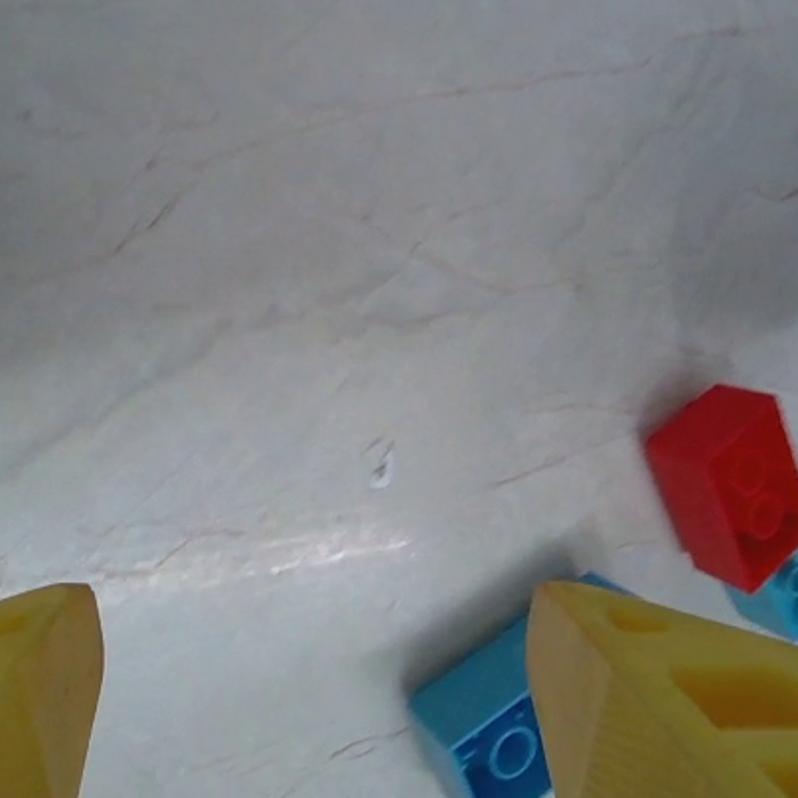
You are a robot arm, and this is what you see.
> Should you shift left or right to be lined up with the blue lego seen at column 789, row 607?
The lateral correction needed for the blue lego seen at column 789, row 607 is to the right.
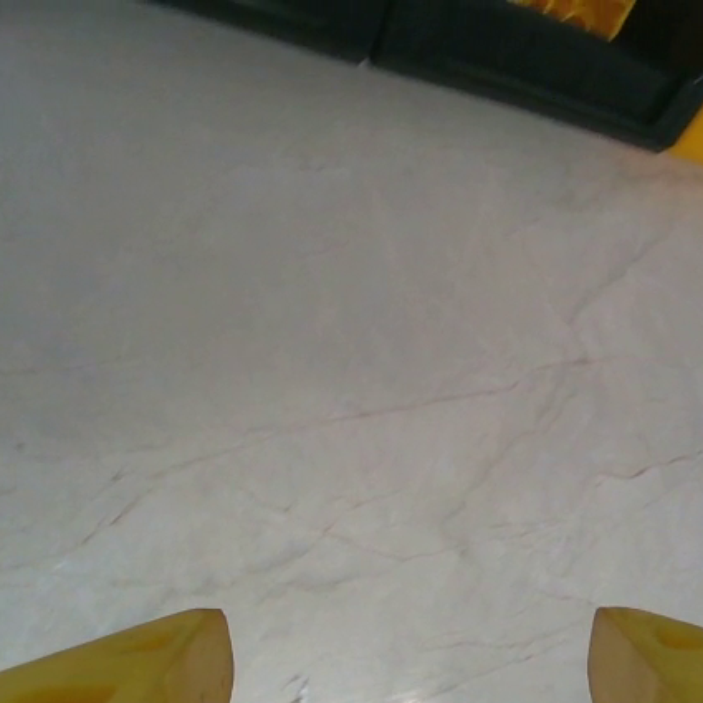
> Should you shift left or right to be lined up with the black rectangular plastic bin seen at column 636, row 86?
The lateral correction needed for the black rectangular plastic bin seen at column 636, row 86 is to the right.
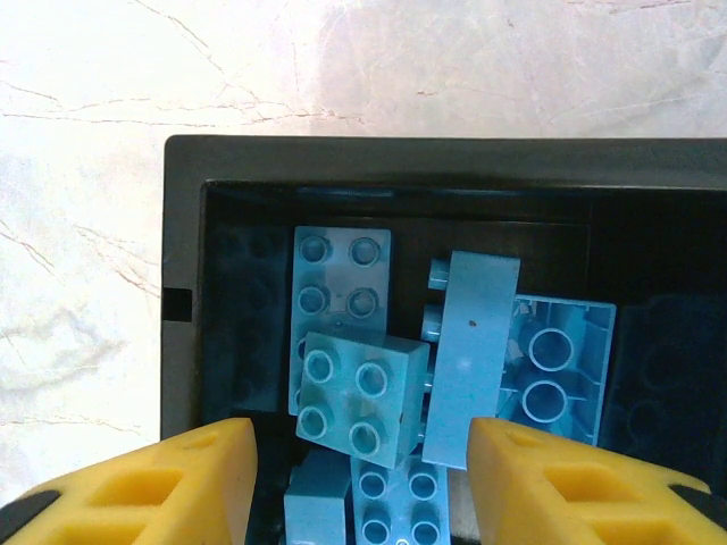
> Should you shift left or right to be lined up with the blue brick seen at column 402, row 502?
The lateral correction needed for the blue brick seen at column 402, row 502 is to the right.
